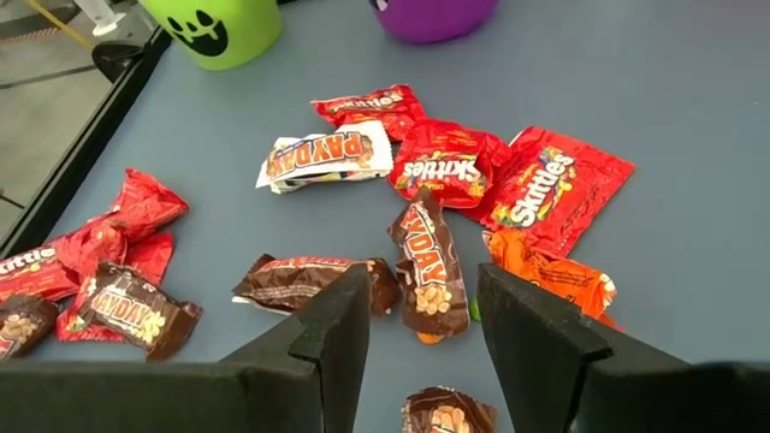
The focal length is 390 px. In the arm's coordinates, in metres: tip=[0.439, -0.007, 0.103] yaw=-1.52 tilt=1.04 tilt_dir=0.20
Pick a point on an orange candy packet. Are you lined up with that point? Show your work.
Orange candy packet: at (562, 276)
Spot straight below the gripper: (461, 389)
Offset right in the picture ~ 0.055 m
Offset up in the picture ~ 0.042 m
Picture right, in the arm's axes = (cos(yaw), sin(yaw)) = (cos(-1.52), sin(-1.52)) = (0.051, -0.999)
Picture up, in the arm's axes = (-sin(yaw), cos(yaw)) = (0.999, 0.051)
Move = offset right * picture right + offset up * picture up = 0.055 * (0.051, -0.999) + 0.042 * (0.999, 0.051) = (0.045, -0.053) m
Goal = tip + move = (0.439, -0.007) + (0.045, -0.053) = (0.484, -0.060) m
Length of the move = sqrt(0.045**2 + (-0.053)**2) = 0.070 m
Lined up (within 0.02 m)? 0.070 >= 0.02, so no
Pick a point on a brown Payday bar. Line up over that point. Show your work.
Brown Payday bar: at (126, 306)
Spot straight below the gripper: (461, 389)
Offset right in the picture ~ -0.204 m
Offset up in the picture ~ 0.057 m
Picture right, in the arm's axes = (cos(yaw), sin(yaw)) = (cos(-1.52), sin(-1.52)) = (0.051, -0.999)
Picture up, in the arm's axes = (-sin(yaw), cos(yaw)) = (0.999, 0.051)
Move = offset right * picture right + offset up * picture up = -0.204 * (0.051, -0.999) + 0.057 * (0.999, 0.051) = (0.047, 0.207) m
Goal = tip + move = (0.439, -0.007) + (0.047, 0.207) = (0.486, 0.200) m
Length of the move = sqrt(0.047**2 + 0.207**2) = 0.212 m
Already lined up (within 0.02 m)? 0.212 >= 0.02, so no
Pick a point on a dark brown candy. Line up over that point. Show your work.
Dark brown candy: at (28, 312)
Spot straight below the gripper: (461, 389)
Offset right in the picture ~ -0.285 m
Offset up in the picture ~ 0.062 m
Picture right, in the arm's axes = (cos(yaw), sin(yaw)) = (cos(-1.52), sin(-1.52)) = (0.051, -0.999)
Picture up, in the arm's axes = (-sin(yaw), cos(yaw)) = (0.999, 0.051)
Move = offset right * picture right + offset up * picture up = -0.285 * (0.051, -0.999) + 0.062 * (0.999, 0.051) = (0.047, 0.288) m
Goal = tip + move = (0.439, -0.007) + (0.047, 0.288) = (0.486, 0.281) m
Length of the move = sqrt(0.047**2 + 0.288**2) = 0.292 m
Already lined up (within 0.02 m)? 0.292 >= 0.02, so no
